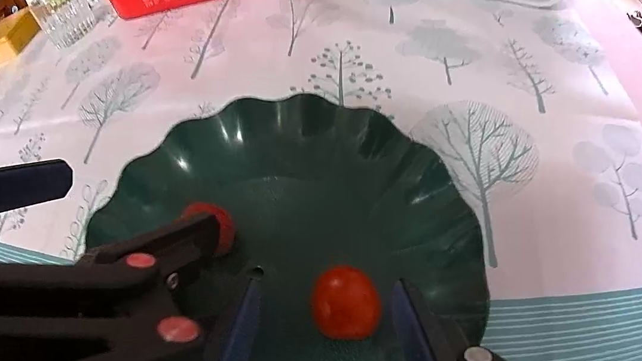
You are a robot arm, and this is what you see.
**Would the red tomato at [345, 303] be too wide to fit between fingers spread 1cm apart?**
Yes

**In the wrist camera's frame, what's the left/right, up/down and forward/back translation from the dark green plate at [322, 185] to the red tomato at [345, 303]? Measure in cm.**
1cm to the right, 6cm down, 6cm back

